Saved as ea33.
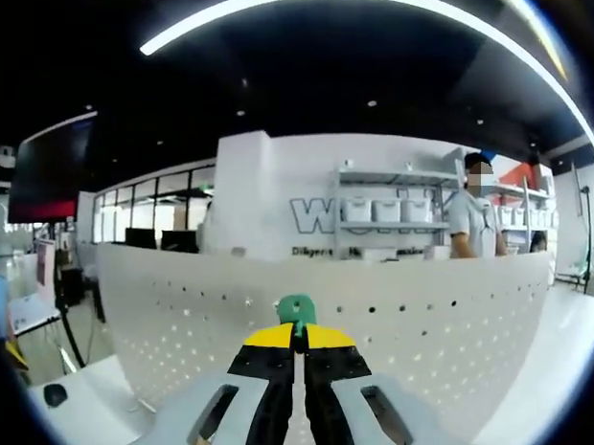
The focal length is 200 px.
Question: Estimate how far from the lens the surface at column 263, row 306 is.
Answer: 16 centimetres

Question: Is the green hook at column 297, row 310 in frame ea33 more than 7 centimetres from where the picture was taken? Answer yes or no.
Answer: Yes

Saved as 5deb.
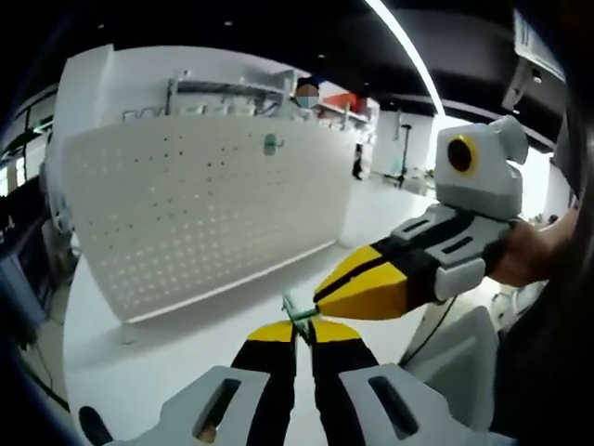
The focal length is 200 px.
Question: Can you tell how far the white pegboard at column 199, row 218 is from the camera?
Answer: 33 centimetres

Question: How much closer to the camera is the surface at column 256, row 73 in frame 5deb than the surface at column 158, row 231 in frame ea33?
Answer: 139 centimetres

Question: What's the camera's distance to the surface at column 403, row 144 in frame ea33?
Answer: 246 centimetres

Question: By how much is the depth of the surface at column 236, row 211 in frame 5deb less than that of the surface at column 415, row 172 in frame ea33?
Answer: 156 centimetres

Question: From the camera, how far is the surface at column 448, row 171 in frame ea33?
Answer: 216 centimetres

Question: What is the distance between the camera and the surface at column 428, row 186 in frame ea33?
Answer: 238 centimetres

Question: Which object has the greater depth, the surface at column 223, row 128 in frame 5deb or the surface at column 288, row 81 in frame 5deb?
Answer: The surface at column 288, row 81 in frame 5deb

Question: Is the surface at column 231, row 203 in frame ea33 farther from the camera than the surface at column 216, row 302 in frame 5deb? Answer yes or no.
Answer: Yes

